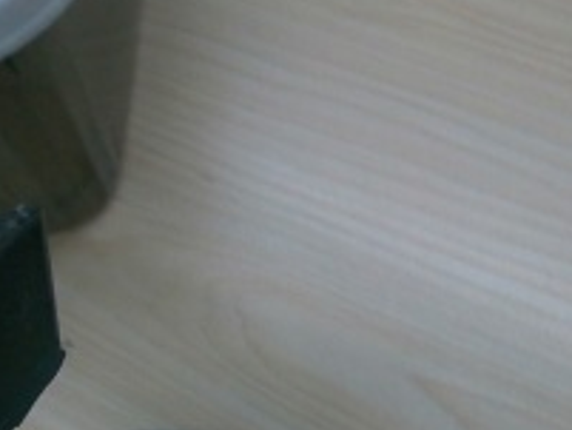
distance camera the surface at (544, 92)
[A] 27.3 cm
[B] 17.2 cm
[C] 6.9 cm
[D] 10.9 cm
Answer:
A
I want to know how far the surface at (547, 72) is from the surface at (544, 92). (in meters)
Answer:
0.012 m
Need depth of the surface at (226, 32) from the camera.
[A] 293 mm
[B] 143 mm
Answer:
A
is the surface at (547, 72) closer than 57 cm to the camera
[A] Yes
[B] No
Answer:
A
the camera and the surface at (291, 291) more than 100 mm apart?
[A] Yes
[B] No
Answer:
A
